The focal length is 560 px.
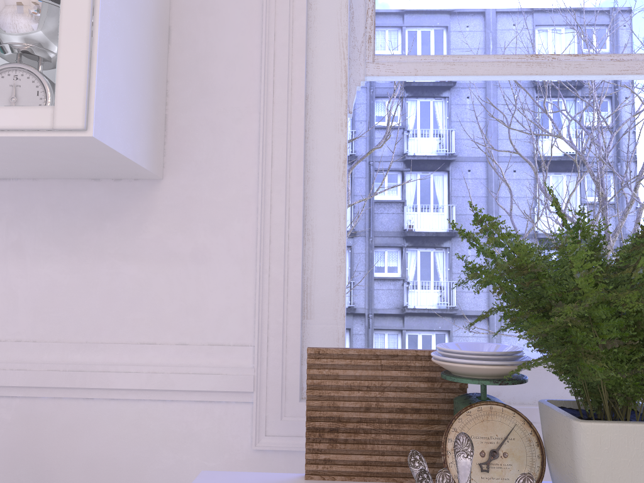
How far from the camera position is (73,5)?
1031 mm

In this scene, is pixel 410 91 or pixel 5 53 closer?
pixel 5 53

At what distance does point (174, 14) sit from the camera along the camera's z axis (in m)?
1.44

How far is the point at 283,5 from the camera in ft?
4.66

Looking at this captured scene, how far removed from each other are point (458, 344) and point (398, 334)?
369cm

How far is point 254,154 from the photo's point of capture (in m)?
1.39

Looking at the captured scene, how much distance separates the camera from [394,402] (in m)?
1.02

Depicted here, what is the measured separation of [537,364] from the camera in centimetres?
76

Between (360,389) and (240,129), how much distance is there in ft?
2.37

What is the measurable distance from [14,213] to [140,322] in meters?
0.43

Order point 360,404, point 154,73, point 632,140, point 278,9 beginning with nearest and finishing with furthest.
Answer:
point 360,404
point 154,73
point 278,9
point 632,140

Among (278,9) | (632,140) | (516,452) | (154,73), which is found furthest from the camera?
(632,140)

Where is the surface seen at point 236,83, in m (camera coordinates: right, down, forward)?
(-0.22, -0.40, 1.41)

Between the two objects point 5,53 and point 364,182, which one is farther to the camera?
point 364,182

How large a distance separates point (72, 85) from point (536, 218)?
428 cm

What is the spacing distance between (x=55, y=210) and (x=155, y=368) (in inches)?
18.6

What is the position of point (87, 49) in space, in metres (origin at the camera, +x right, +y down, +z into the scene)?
(-0.43, -0.35, 1.02)

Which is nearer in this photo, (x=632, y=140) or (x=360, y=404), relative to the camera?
(x=360, y=404)

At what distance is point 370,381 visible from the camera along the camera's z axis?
102cm

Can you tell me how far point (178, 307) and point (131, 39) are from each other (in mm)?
620

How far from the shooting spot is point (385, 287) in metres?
4.67

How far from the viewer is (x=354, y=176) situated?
4765 millimetres

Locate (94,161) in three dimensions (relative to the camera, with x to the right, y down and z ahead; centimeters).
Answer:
(-50, -17, 122)
